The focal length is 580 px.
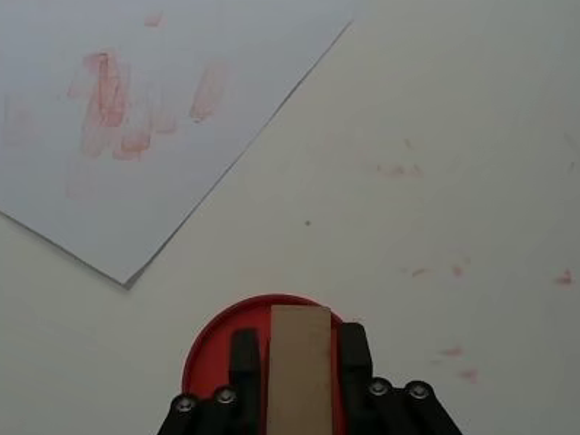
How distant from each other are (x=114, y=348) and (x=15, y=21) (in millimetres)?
188

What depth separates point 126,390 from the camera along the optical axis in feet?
0.68

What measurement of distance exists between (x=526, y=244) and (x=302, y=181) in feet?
0.33

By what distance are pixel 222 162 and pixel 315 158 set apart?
0.04 metres

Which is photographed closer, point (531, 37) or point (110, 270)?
point (110, 270)

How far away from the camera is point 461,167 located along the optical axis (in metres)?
0.26

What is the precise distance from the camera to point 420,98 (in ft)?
0.92

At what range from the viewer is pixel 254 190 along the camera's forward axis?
252 mm

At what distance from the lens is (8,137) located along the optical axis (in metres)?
0.26

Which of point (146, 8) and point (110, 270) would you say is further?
point (146, 8)

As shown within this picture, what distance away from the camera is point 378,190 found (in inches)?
10.01

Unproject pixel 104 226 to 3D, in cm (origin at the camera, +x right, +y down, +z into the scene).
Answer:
(-7.8, 0.4, 24.1)

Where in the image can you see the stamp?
[299,380]

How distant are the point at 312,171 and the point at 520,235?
9.4 cm

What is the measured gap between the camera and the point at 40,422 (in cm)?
20.2

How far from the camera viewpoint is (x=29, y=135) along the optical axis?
26.2 cm

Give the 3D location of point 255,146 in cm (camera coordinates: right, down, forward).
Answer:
(-1.6, -3.3, 26.3)
